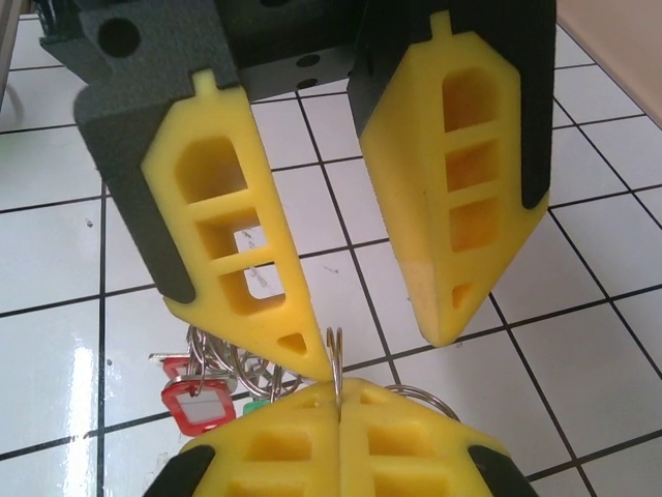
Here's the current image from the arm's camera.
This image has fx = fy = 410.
the depth at the spot at pixel (189, 265)? In centimetres, please. Number only.
7.5
The spot at pixel (574, 264) — depth? In centimetres, please. Number only.
35.9
Determine whether the spot at pixel (626, 320) is positioned at a distance of less than 20 cm from the camera. (yes/no)
No.
